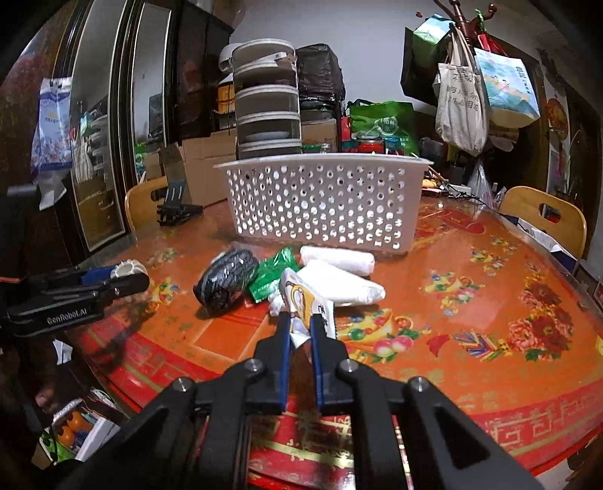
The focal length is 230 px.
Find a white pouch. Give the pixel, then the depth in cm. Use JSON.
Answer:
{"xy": [345, 284], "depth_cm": 19.6}

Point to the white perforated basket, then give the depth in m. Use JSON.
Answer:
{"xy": [323, 201], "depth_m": 0.270}

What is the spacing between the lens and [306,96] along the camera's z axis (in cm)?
101.1

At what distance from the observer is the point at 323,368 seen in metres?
0.08

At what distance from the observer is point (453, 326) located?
165mm

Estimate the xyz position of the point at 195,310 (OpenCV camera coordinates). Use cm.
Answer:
(-10.5, 5.2, 21.6)

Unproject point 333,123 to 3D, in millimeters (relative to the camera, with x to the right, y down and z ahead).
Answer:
(177, -693, 1030)

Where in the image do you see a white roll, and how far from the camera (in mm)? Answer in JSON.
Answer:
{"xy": [337, 259], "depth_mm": 235}

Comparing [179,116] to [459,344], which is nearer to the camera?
[459,344]

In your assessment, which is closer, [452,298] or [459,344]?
[459,344]

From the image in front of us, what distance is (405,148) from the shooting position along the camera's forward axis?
3.418 feet

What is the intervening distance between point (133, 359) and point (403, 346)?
0.23 m

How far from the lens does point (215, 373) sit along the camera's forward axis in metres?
0.15

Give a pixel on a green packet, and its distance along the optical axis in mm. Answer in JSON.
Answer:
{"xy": [271, 271], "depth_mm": 245}

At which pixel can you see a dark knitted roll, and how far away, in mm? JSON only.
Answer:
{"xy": [224, 281], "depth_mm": 195}

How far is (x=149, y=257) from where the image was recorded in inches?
13.36

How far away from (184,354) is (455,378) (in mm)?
210

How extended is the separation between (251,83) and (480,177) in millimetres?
993

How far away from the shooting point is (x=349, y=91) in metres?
1.22

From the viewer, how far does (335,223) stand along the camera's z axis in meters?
0.28

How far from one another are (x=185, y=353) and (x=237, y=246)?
0.698 ft

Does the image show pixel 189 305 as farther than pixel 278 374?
Yes
